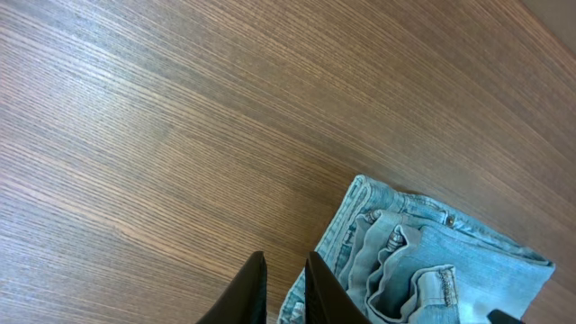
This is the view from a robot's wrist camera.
Pixel x=269, y=139 lies at roughly 25.5 cm from the camera.
The distance from pixel x=121, y=16 to pixel x=166, y=20 is 3.2 cm.
The z-distance from the camera to pixel x=443, y=58 is 28.7 cm.
